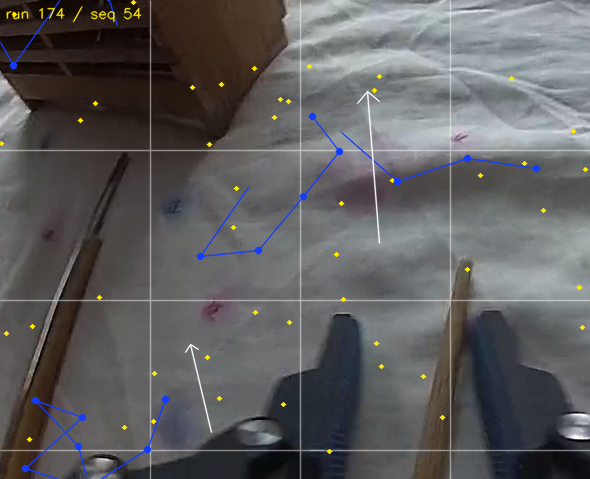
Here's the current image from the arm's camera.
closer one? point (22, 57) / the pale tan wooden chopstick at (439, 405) That's the pale tan wooden chopstick at (439, 405).
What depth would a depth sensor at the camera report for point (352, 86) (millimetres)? Estimated at 177 millimetres.
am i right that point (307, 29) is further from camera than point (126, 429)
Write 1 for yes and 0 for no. 1
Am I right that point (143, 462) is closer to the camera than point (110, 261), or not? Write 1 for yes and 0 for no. 1
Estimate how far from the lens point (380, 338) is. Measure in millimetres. The camera is 127 millimetres from point (380, 338).
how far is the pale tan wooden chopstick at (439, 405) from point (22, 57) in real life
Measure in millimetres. That's roughly 215 millimetres.
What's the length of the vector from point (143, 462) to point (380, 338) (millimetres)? About 72 millimetres apart.
